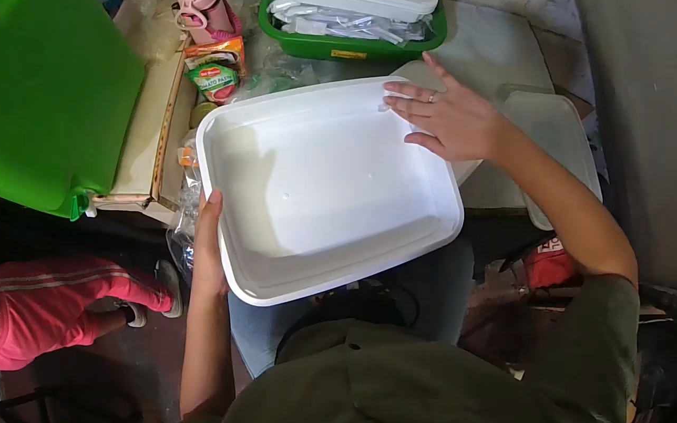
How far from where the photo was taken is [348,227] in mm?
420

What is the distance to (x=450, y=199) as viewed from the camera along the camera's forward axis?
1.356ft

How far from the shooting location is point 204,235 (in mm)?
320

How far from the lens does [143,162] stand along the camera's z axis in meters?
0.479

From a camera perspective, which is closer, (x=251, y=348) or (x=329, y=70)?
(x=251, y=348)

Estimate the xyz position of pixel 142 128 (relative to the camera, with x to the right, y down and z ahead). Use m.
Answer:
(-0.353, -0.148, 0.490)

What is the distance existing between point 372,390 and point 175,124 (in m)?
0.533

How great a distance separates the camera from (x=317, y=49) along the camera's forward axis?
1.984 feet

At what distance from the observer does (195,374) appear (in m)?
0.339

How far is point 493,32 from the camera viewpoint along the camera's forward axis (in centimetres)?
71.5

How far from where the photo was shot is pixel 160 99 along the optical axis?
1.643ft

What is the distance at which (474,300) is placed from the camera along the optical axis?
1.343m

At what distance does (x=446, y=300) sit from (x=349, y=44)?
0.561 m

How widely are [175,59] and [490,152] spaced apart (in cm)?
57.2

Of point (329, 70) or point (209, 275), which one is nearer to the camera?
point (209, 275)

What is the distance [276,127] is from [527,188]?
0.318m

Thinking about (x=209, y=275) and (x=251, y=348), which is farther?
(x=251, y=348)

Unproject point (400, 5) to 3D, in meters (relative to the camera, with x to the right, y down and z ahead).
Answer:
(0.116, -0.372, 0.493)

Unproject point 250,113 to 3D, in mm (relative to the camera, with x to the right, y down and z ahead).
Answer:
(-112, -125, 389)

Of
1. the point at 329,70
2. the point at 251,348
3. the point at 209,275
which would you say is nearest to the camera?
the point at 209,275

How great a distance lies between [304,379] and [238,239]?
0.639 feet

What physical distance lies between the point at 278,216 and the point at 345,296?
0.624 feet

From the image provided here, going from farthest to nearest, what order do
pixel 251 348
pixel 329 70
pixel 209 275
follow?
1. pixel 329 70
2. pixel 251 348
3. pixel 209 275
